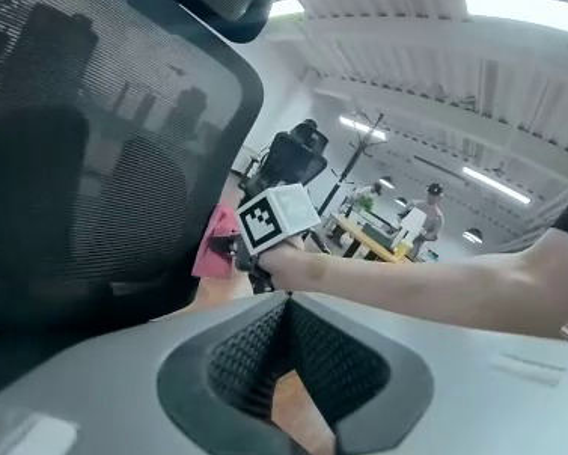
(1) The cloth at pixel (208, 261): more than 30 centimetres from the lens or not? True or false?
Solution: true
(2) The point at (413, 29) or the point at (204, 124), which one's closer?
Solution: the point at (204, 124)
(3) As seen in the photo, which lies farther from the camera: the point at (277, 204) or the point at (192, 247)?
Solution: the point at (192, 247)
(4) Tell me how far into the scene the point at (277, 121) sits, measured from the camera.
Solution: 409.4 centimetres
